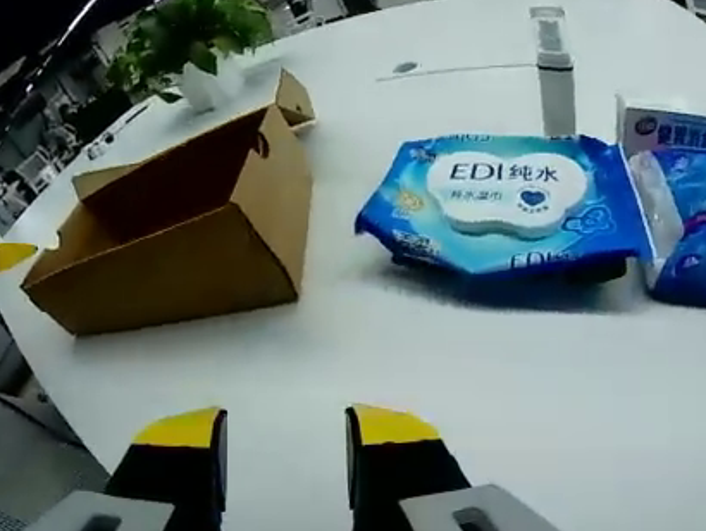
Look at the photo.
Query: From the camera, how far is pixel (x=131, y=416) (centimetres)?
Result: 22.6 centimetres
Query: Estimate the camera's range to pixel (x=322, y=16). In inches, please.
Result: 138.9 inches
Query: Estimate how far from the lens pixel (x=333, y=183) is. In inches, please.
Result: 13.5 inches
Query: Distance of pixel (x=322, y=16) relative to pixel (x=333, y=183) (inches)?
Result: 167.8 inches
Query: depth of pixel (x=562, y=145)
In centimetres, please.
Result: 21.5 centimetres
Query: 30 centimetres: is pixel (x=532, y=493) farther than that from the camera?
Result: No
